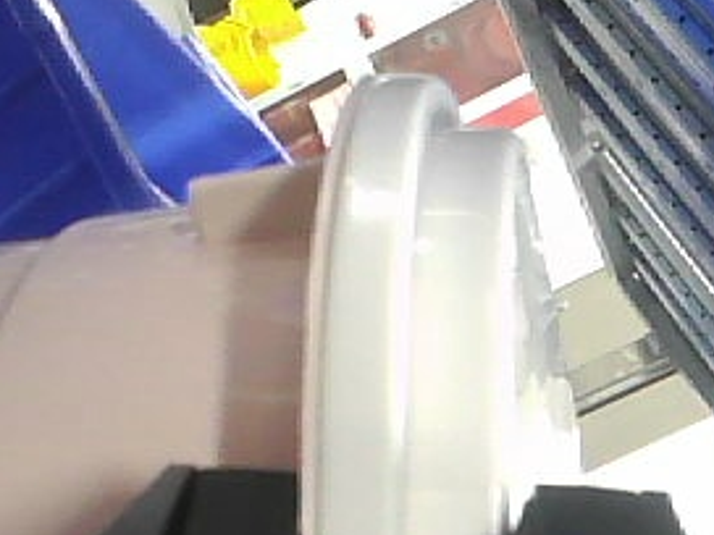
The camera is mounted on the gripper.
what is distance of the spot at pixel (405, 344) to the camera
0.106 metres
depth from camera for the spot at pixel (229, 486)
0.112 metres
Find the depth of the spot at pixel (439, 169).
0.119 metres
